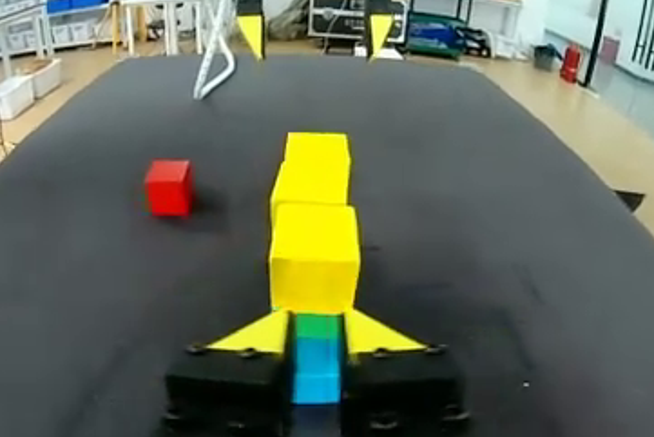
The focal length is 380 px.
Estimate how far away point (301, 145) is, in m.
0.188
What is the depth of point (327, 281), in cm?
11.8
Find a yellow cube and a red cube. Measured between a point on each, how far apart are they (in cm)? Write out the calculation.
Yellow cube: pixel (316, 236), depth ≈ 12.5 cm
Red cube: pixel (171, 176), depth ≈ 26.3 cm
Gap in the image plane ≈ 11.2 cm
Depth gap = 26.3 - 12.5 = 13.8 cm
Total distance = sqrt(gap in the image plane^2 + depth gap^2) = sqrt(11.2^2 + 13.8^2) = 17.8 cm
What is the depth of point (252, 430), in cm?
6.1
